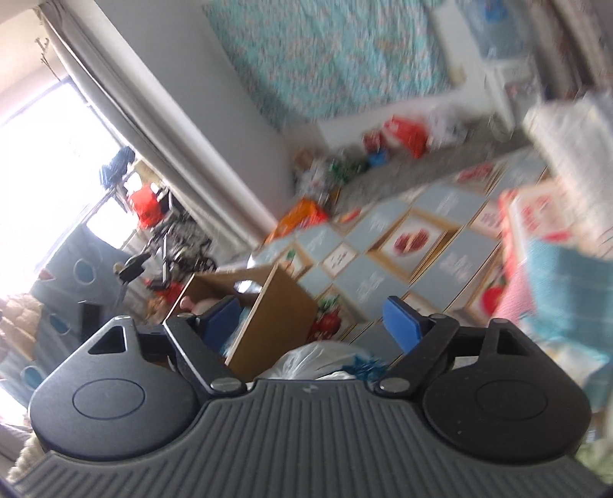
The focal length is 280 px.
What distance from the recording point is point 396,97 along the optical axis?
5.518ft

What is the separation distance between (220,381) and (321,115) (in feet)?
6.80

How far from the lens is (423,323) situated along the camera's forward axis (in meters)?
0.09

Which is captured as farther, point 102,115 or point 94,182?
point 94,182

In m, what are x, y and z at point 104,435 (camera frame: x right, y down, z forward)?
(-0.038, 0.037, 0.032)

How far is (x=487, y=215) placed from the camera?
426mm

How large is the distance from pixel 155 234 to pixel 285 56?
1.74 m

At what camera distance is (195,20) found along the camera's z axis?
1.62 metres

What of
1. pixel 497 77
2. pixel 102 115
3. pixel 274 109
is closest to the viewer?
pixel 497 77

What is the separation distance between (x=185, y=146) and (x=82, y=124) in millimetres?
1832

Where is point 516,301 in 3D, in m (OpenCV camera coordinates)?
(0.236, 0.078, 0.262)

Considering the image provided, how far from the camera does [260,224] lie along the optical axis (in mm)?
2011

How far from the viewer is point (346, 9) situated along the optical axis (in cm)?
140.2

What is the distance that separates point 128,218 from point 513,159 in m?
3.07

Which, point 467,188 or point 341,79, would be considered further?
point 341,79

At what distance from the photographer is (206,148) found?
1.67m

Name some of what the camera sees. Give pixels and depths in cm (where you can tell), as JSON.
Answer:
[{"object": "patterned turquoise cloth", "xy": [337, 54], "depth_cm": 163.9}, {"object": "bright window", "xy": [50, 153]}, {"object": "wheelchair", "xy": [172, 245], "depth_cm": 215.1}]

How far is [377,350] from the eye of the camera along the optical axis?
0.38 m
